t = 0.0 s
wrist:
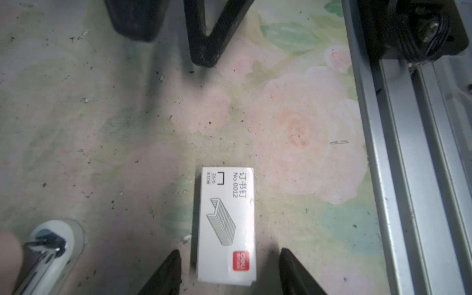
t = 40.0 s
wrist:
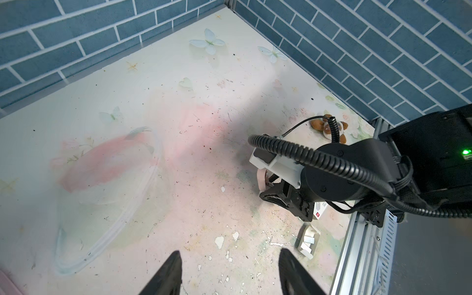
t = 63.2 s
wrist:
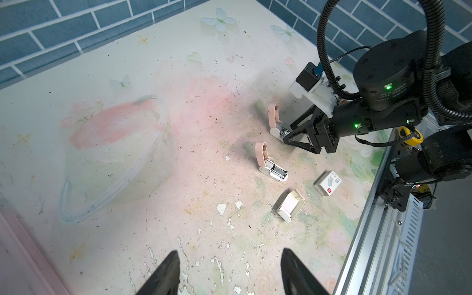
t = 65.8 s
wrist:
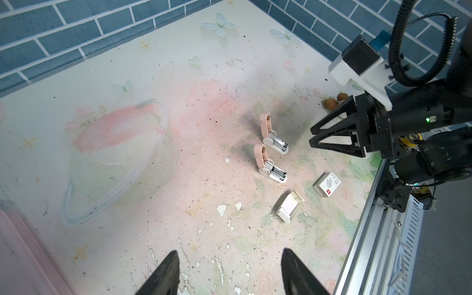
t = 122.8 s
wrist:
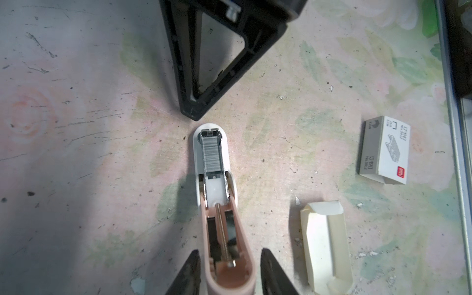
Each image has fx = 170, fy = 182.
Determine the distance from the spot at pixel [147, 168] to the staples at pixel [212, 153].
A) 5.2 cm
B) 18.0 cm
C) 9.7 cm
A

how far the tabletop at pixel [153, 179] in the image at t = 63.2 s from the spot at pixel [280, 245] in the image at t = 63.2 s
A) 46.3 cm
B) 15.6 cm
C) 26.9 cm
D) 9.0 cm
C

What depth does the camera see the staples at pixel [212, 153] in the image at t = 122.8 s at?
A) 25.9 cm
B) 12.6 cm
B

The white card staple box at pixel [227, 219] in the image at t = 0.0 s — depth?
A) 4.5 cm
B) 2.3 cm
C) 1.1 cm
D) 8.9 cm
D

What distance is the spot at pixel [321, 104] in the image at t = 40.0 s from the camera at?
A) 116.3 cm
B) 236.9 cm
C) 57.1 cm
C

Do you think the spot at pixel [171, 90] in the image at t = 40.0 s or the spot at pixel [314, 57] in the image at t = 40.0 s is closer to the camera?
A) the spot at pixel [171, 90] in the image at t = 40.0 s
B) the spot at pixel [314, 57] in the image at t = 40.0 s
A

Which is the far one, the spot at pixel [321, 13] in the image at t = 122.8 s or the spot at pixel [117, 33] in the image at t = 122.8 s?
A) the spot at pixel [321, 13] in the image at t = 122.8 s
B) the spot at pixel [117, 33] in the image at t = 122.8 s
A

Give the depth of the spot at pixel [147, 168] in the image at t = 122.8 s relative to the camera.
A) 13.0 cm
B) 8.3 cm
A

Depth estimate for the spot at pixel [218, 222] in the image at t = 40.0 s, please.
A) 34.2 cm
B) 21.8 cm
A

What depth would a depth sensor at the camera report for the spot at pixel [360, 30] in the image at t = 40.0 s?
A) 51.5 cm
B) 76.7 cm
A

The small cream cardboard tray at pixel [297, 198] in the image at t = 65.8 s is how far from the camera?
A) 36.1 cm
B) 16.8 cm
A

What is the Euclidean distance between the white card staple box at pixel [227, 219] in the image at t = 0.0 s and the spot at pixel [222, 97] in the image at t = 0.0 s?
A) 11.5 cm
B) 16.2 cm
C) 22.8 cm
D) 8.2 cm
D

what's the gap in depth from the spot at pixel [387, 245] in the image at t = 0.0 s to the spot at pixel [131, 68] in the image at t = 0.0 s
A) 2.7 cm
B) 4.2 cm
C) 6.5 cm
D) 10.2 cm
A

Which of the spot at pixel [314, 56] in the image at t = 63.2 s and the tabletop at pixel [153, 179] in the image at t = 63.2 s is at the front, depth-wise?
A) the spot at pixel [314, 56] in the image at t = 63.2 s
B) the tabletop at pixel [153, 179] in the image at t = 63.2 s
B

